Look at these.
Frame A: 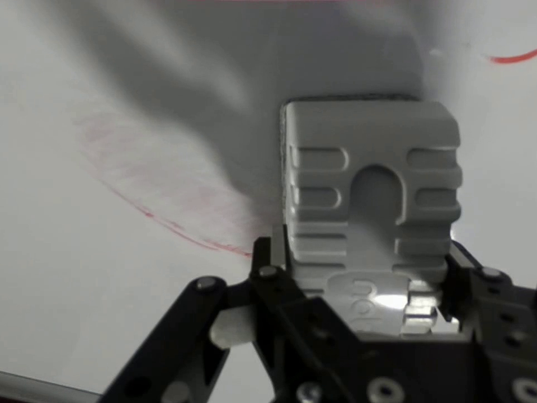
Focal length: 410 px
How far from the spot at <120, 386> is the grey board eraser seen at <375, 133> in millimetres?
98
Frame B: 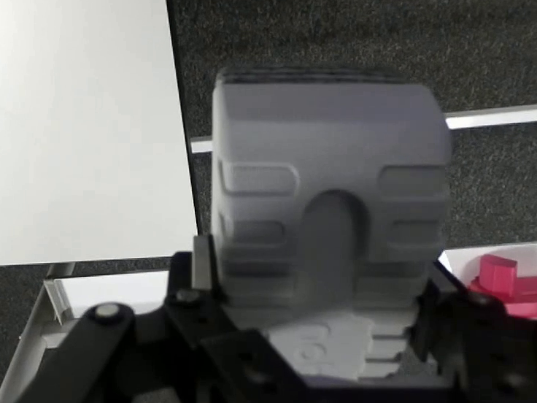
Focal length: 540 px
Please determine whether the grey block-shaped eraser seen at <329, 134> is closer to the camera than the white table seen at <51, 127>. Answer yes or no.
yes
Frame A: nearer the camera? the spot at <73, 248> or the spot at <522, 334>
spot at <522, 334>
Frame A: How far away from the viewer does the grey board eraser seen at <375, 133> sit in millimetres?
129
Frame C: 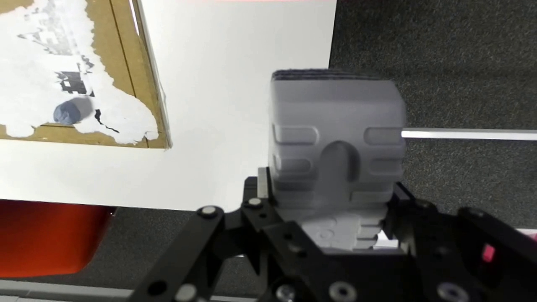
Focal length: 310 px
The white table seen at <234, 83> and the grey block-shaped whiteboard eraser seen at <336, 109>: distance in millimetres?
229
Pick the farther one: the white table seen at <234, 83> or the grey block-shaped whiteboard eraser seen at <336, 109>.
white table
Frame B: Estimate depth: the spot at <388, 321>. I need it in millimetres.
150
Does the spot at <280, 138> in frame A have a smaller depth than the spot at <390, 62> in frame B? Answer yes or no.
yes
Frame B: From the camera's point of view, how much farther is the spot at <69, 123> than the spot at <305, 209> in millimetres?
265
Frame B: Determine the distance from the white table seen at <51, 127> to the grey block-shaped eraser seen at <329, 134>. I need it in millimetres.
331
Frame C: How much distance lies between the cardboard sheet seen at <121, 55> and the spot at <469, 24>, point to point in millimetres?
1040
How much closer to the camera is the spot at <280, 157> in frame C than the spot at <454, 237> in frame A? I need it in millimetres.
73
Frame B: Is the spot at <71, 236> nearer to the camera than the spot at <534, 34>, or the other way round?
spot at <71, 236>
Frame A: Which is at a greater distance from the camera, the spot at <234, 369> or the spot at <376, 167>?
spot at <234, 369>
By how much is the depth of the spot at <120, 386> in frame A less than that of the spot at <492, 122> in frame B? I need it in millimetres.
1046
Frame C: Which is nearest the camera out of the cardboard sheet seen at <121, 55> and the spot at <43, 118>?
cardboard sheet seen at <121, 55>
